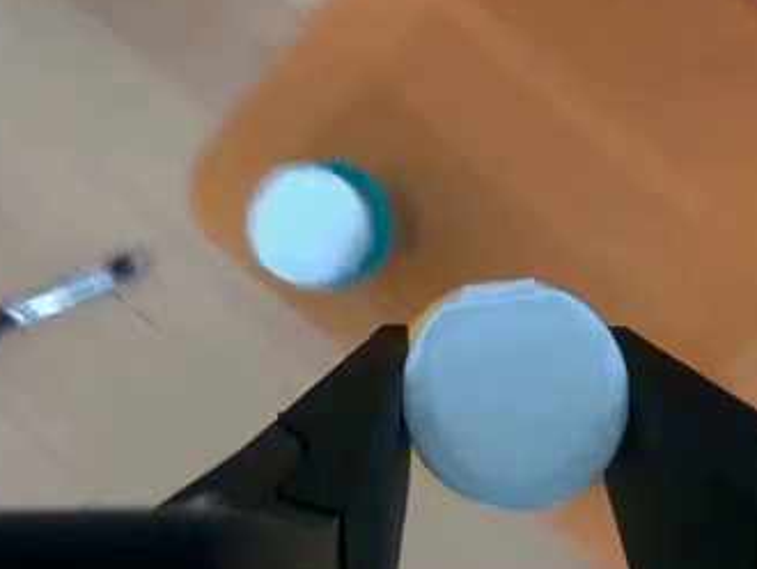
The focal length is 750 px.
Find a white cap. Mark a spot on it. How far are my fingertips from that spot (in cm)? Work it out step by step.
Where the fingertips would meet: pixel (511, 359), depth ≈ 10.9 cm
White cap: pixel (308, 225), depth ≈ 16.9 cm
Ahead = object depth - fingertip depth = 16.9 - 10.9 = 6.0 cm
Right of the fingertips ≈ -4.0 cm
Down from the fingertips ≈ -2.0 cm
Distance = sqrt(ahead^2 + right^2 + down^2) = sqrt(6.0^2 + (-4.0)^2 + (-2.0)^2) = 7.5 cm
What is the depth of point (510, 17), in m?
0.27
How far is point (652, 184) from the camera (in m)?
0.27
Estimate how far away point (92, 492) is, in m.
0.28
